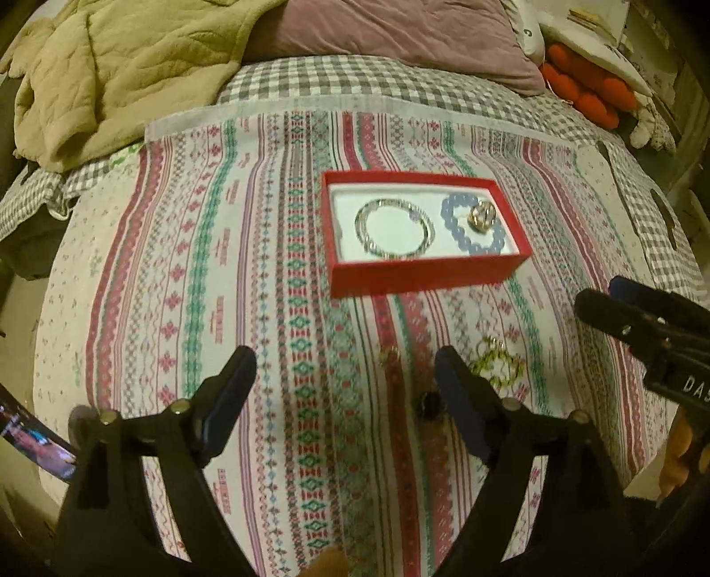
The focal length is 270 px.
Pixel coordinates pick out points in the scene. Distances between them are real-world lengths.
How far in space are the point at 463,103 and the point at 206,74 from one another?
45.5cm

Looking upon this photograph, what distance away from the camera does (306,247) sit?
0.243 metres

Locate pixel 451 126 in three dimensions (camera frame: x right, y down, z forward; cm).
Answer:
(15.9, -22.6, 33.5)

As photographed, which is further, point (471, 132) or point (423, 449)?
point (471, 132)

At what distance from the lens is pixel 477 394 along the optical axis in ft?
0.247

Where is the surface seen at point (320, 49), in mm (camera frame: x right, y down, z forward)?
(-50, -481, 420)

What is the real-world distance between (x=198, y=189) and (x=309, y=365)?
23.8 centimetres

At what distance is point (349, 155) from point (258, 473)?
0.350 meters

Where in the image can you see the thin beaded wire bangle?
(394, 229)

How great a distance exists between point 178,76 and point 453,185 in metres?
0.533

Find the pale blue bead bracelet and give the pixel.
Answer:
[473,231]

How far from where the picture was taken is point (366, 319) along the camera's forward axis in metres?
0.218

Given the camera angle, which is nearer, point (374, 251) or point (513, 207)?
point (374, 251)

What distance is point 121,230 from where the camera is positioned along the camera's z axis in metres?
0.261

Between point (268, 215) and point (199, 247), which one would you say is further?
point (268, 215)

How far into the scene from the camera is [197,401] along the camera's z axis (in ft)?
0.237

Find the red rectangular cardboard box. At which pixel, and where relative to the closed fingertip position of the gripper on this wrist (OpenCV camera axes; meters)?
(426, 271), offset (0.063, -0.041, 0.070)

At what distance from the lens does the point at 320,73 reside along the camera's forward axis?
0.353m

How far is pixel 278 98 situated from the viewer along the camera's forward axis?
31.1 centimetres

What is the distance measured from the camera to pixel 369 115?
0.326 metres
